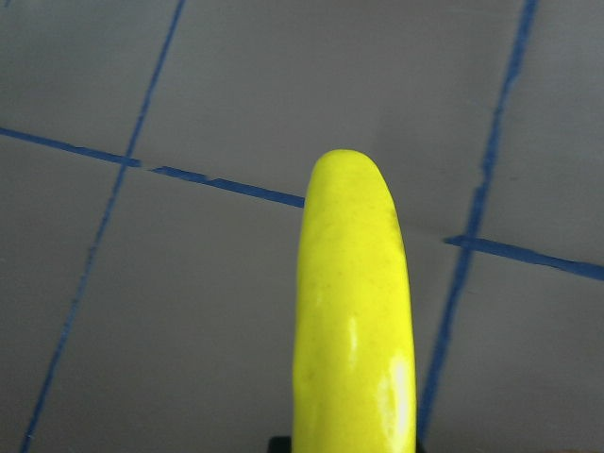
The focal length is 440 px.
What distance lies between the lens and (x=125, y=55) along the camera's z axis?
22.41 inches

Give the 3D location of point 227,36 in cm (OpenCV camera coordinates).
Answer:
(-8.7, -21.7, 50.2)

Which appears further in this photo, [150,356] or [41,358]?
[41,358]

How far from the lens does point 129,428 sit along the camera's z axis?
0.440 m

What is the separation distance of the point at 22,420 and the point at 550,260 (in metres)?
0.576

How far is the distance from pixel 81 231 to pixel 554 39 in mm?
531

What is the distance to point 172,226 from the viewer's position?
474 millimetres

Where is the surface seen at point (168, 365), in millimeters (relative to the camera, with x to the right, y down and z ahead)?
(-135, 141, 437)

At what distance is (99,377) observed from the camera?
18.50 inches

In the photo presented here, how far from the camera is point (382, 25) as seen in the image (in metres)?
0.421

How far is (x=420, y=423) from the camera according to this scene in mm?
330

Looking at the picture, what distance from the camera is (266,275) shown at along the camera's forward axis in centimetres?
41.3

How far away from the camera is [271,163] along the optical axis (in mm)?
439

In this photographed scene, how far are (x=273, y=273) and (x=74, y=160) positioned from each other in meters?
0.336

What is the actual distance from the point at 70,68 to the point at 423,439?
635mm

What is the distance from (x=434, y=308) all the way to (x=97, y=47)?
555 millimetres

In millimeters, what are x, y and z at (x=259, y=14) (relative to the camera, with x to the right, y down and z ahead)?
(-50, -236, 489)

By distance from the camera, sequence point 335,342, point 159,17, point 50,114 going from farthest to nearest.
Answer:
point 50,114 → point 159,17 → point 335,342

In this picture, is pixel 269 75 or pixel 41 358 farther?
pixel 41 358

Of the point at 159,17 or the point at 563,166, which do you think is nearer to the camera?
the point at 563,166

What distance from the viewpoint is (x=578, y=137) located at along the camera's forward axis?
330 millimetres

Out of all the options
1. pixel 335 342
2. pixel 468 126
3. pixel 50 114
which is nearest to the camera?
pixel 335 342

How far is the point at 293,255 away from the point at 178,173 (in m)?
0.175
